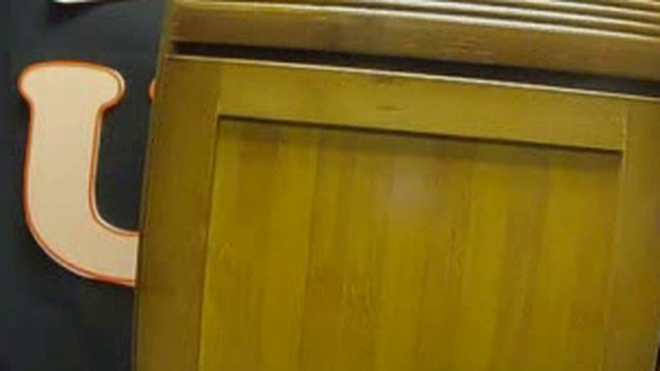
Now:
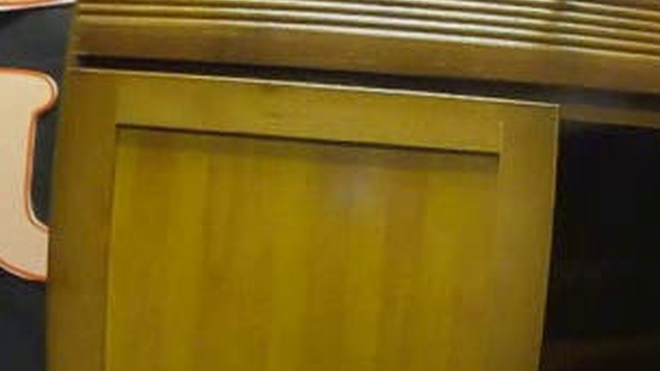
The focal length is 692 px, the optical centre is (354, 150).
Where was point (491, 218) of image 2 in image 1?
[611, 218]
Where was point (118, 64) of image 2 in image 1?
[220, 51]
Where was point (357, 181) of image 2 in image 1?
[475, 178]
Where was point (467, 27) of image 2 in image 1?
[585, 18]
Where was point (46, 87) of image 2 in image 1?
[113, 83]
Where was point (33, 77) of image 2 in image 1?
[100, 71]
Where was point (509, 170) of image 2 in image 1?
[630, 168]
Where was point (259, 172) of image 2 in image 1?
[372, 168]
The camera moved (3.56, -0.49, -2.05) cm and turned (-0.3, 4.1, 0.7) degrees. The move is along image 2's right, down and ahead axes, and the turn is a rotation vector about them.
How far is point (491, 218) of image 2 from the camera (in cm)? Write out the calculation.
Same point in image 1: (611, 218)
Lens distortion: too large to triangulate
Depth by eye ≈ 37.6 cm
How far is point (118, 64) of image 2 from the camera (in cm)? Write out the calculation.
Same point in image 1: (220, 51)
Lens distortion: too large to triangulate
Depth by eye ≈ 37.6 cm
